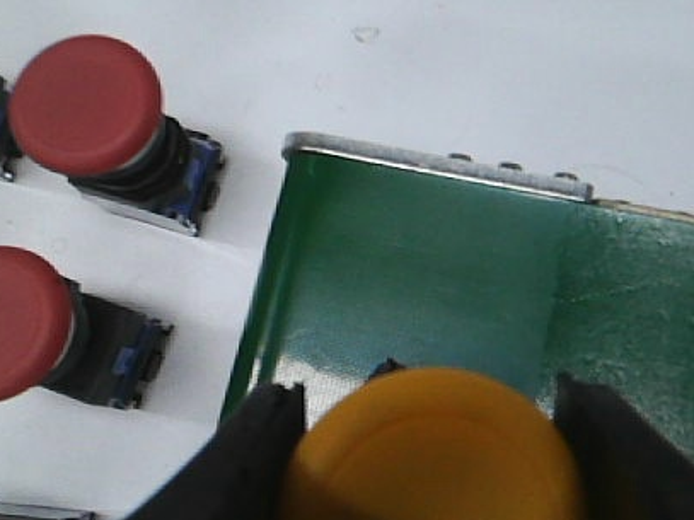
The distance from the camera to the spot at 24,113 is 219 mm.
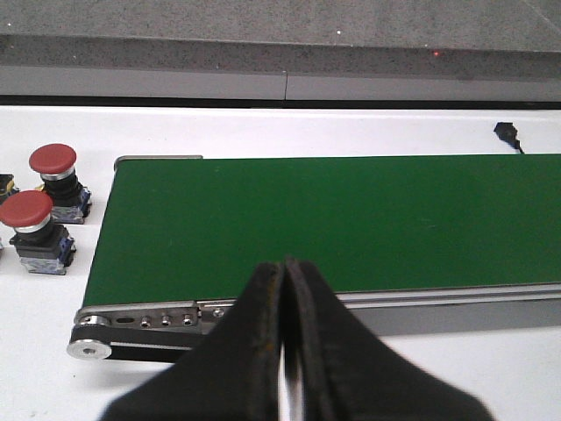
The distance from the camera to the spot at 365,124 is 580 mm.
